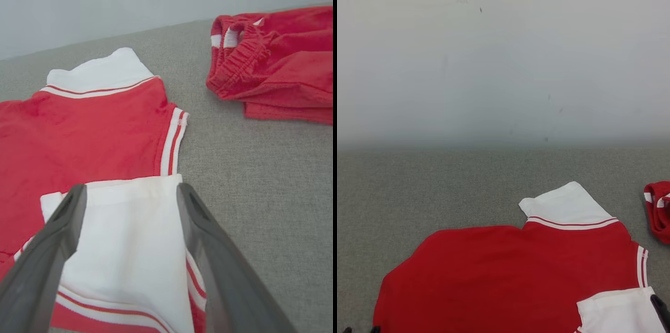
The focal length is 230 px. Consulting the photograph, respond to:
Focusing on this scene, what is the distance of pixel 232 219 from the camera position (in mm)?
177

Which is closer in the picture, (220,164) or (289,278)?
(289,278)

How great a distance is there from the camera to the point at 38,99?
0.261m

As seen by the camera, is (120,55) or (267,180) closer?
(267,180)

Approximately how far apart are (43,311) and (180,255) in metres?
0.108

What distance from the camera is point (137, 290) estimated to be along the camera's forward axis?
0.487ft

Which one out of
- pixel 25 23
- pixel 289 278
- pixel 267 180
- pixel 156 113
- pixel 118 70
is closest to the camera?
pixel 289 278

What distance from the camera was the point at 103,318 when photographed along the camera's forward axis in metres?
0.145

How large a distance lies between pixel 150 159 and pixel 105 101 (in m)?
0.102

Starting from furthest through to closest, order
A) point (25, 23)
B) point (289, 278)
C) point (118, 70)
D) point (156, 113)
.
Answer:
1. point (25, 23)
2. point (118, 70)
3. point (156, 113)
4. point (289, 278)

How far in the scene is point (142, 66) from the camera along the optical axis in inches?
11.28

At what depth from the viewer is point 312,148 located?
196 mm

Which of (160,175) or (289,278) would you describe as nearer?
(289,278)

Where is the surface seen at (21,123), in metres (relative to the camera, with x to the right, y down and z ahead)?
(-0.179, -0.053, 0.258)

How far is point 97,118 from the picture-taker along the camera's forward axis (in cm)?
24.4

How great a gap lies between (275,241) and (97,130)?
0.616 feet

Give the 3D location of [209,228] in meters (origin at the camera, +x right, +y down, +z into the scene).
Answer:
(0.015, 0.022, 0.083)

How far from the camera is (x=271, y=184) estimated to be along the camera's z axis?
0.610 feet

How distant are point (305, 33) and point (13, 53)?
2.344 ft

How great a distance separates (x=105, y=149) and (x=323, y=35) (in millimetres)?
230

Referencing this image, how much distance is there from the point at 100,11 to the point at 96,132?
1.445ft

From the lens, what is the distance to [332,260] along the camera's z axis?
0.158 m

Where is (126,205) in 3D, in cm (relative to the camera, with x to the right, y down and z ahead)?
(-3.2, 3.1, 17.9)
